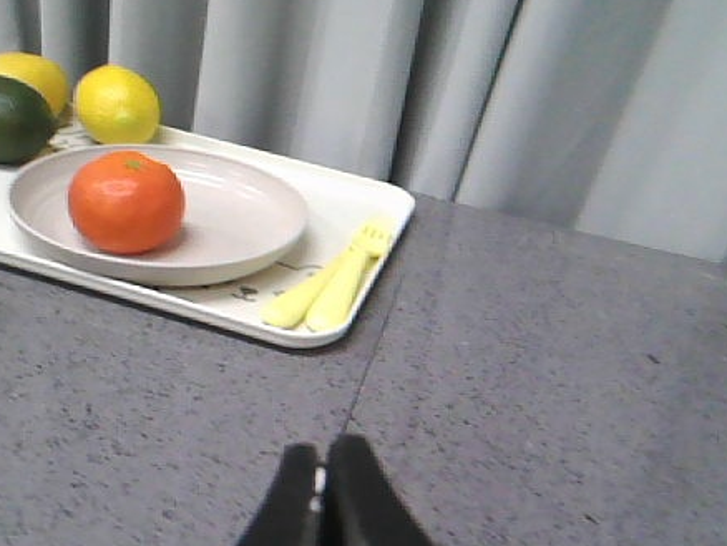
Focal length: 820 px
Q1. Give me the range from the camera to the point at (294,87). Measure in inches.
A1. 28.3 in.

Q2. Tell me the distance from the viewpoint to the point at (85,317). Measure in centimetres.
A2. 45.8 cm.

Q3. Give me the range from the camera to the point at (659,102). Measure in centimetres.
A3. 65.7 cm.

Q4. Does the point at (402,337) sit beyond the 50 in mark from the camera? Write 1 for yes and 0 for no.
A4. 0

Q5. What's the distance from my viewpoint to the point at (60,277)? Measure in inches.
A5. 18.8 in.

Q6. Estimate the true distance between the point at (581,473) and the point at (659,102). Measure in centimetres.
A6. 35.8 cm.

